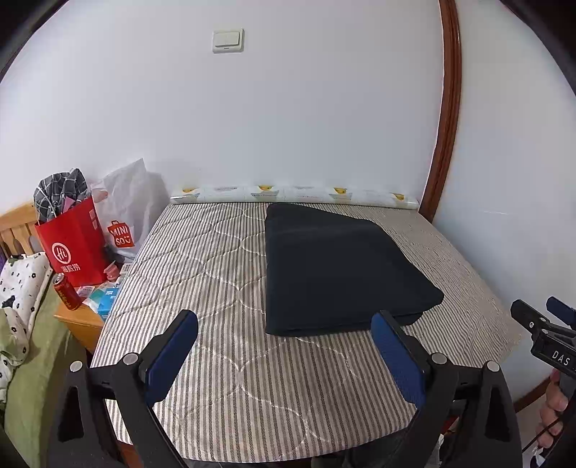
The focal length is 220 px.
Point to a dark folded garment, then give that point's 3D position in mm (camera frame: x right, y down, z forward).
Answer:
(338,266), at (87, 28, 352)

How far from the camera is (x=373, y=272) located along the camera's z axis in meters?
0.34

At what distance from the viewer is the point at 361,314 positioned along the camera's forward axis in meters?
0.28

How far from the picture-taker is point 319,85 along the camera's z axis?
0.53m

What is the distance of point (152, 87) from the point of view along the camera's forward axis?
0.46m

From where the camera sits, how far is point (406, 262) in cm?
36.6

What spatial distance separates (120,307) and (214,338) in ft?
0.64

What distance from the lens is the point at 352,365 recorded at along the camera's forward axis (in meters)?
0.27

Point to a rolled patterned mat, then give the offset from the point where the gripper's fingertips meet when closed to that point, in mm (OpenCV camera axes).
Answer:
(295, 194), offset (33, -201, 532)

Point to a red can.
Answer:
[66,292]

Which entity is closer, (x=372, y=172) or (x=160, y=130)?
(x=160, y=130)

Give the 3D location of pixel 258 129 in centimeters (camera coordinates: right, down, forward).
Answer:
(-7.9, -36.0, 59.4)

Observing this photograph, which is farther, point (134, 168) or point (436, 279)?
point (134, 168)

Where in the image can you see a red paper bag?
[72,248]

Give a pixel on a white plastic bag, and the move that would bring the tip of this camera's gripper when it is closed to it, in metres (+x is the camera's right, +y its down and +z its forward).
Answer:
(130, 215), offset (-0.455, -0.133, 0.404)

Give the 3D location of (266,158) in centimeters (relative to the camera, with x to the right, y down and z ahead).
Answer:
(-5.5, -28.0, 64.4)

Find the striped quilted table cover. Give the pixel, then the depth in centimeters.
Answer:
(215, 266), 42.7 centimeters

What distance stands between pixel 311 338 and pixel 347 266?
0.13 meters

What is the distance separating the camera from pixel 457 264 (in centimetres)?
46.9

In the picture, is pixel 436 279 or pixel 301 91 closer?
pixel 436 279

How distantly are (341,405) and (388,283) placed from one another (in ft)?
0.65

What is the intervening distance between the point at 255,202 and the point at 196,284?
354 mm

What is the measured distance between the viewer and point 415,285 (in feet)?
1.04
